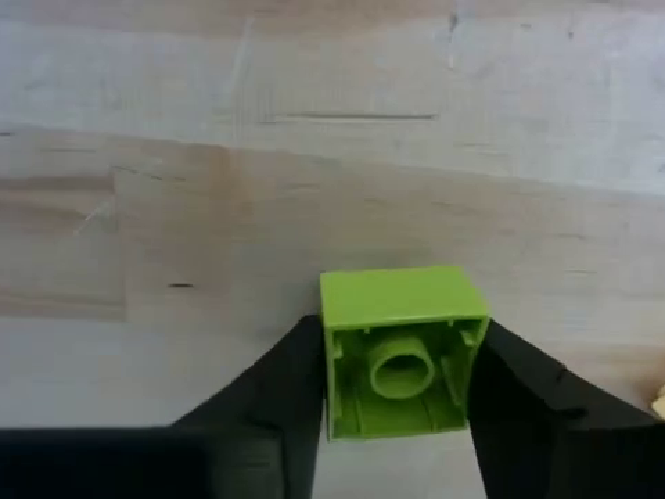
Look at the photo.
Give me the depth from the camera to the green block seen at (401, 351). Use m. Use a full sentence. The distance between the lens and the green block seen at (401, 351) is 0.087 m.
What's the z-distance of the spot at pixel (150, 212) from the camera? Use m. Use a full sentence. The distance from the camera to the spot at pixel (150, 212) is 0.093 m.
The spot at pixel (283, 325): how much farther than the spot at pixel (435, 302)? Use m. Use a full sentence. Seen from the camera, the spot at pixel (283, 325) lies further off than the spot at pixel (435, 302) by about 0.023 m.
